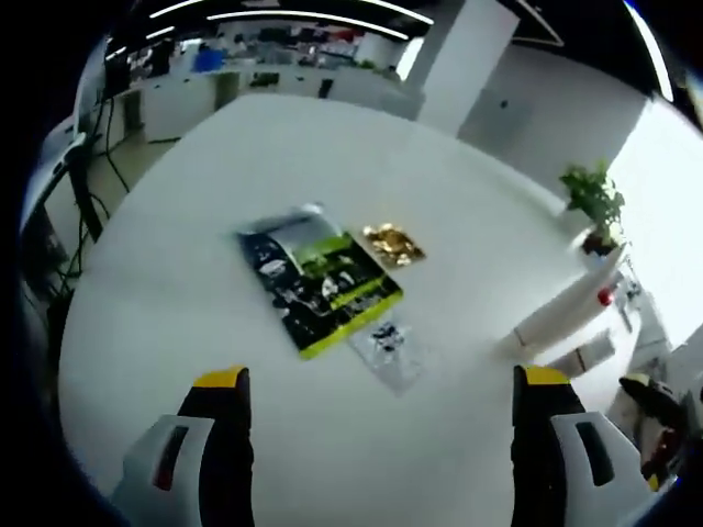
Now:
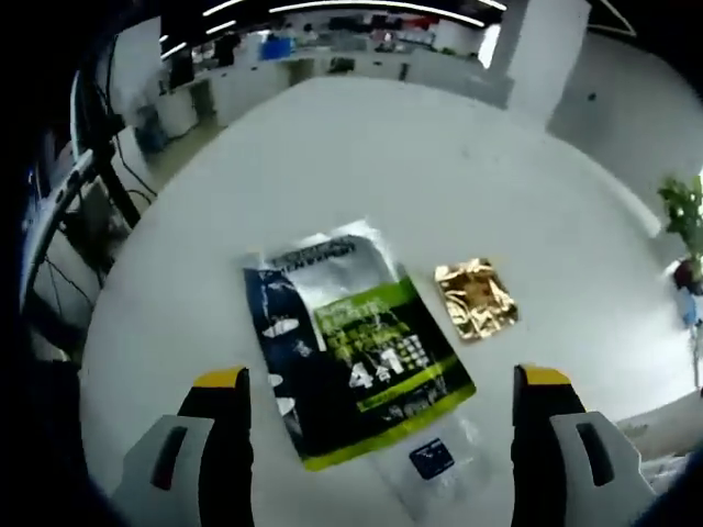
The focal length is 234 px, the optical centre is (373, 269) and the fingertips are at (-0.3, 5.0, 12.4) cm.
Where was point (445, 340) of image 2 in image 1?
[379, 267]
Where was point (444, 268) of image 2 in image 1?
[369, 228]
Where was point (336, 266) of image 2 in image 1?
[300, 228]
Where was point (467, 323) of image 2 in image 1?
[389, 257]
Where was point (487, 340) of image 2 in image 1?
[404, 267]
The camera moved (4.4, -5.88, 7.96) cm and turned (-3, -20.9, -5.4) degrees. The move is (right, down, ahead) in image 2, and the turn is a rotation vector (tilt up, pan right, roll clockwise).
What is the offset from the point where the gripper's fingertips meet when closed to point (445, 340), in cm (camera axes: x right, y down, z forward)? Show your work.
In image 1: (379, 267)
Lens distortion: too large to triangulate
Depth ~ 14.5 cm
Right of the camera ~ 4.8 cm
Down from the camera ~ 4.7 cm
From the fingertips = (right, down, depth) - fingertips = (4.8, 4.7, 14.5) - (-0.3, 5.0, 12.4) = (5.1, -0.3, 2.1) cm
Between the fingers? no
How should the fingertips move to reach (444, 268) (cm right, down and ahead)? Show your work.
In image 1: (369, 228)
Lens distortion: small
With the camera's turn undone = (369, 228) rotated by (3, 20.9, 5.4) degrees = (463, 216)
Parallax in y = 216 - 268 = -52 px
Pixels from centre = 216 - 269 = -53 px
Depth = (focal length * move down - pixels from centre * move ahead) / parallax = (234 * (-5.88) - (-53) * 7.96) / (-52) = (-1375.92 - (-421.88)) / (-52) = -954.04 / (-52) = 18.3 cm
Right of the camera ~ 5.8 cm
Down from the camera ~ -0.1 cm
From the fingertips = (right, down, depth) - fingertips = (5.8, -0.1, 18.3) - (-0.3, 5.0, 12.4) = (6.1, -5.1, 5.9) cm
Between the fingers? no
